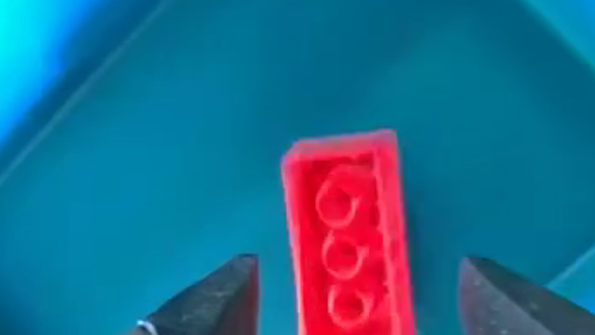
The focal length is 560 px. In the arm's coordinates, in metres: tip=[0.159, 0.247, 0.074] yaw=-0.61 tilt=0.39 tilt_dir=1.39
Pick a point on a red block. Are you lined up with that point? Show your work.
Red block: at (342, 178)
Where the gripper would land: (386, 252)
Error right in the picture: about -0.013 m
Error up in the picture: about 0.022 m
Picture right, in the arm's axes = (cos(yaw), sin(yaw)) = (cos(-0.61), sin(-0.61)) = (0.820, -0.573)
Picture up, in the arm's axes = (-sin(yaw), cos(yaw)) = (0.573, 0.820)
Move = error right * picture right + error up * picture up = -0.013 * (0.820, -0.573) + 0.022 * (0.573, 0.820) = (0.002, 0.025) m
Goal = tip + move = (0.159, 0.247) + (0.002, 0.025) = (0.161, 0.272) m
Distance to move = sqrt(0.002^2 + 0.025^2) = 0.025 m
Lined up (within 0.02 m)? 0.025 >= 0.02, so no
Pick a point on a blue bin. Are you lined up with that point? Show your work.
Blue bin: at (207, 16)
Where the gripper would land: (386, 252)
Error right in the picture: about -0.066 m
Error up in the picture: about 0.083 m
Picture right, in the arm's axes = (cos(yaw), sin(yaw)) = (cos(-0.61), sin(-0.61)) = (0.820, -0.573)
Picture up, in the arm's axes = (-sin(yaw), cos(yaw)) = (0.573, 0.820)
Move = error right * picture right + error up * picture up = -0.066 * (0.820, -0.573) + 0.083 * (0.573, 0.820) = (-0.007, 0.106) m
Goal = tip + move = (0.159, 0.247) + (-0.007, 0.106) = (0.152, 0.353) m
Distance to move = sqrt((-0.007)^2 + 0.106^2) = 0.106 m
Lined up (within 0.02 m)? 0.106 >= 0.02, so no
